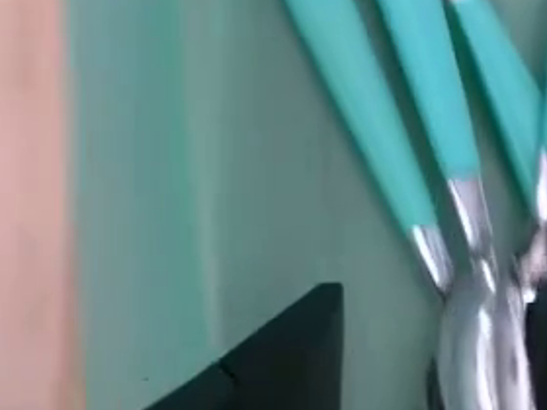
Operator: Is it point (x=40, y=194) or point (x=493, y=59) that's closer to the camera?
Robot: point (x=493, y=59)
Operator: How much distance separates the camera from point (x=55, y=293)? A rough figure will do.
Robot: 0.20 m
Operator: Can you measure point (x=493, y=59) to point (x=55, y=293)? A rough figure will do.
Robot: 0.15 m
Operator: Camera-to-point (x=413, y=301) range? A rough figure will do.
Robot: 0.18 m
Operator: Say how far point (x=239, y=180) is from point (x=407, y=323). A rough figure will do.
Robot: 0.07 m
Operator: Find the depth of point (x=407, y=323). A rough figure will do.
Robot: 0.18 m
Operator: Judging from the image, how far is point (x=40, y=194) from point (x=413, y=301)? A rough figure will do.
Robot: 0.12 m
Operator: Looking at this photo, what's the depth of point (x=22, y=65)? A rough figure will do.
Robot: 0.22 m
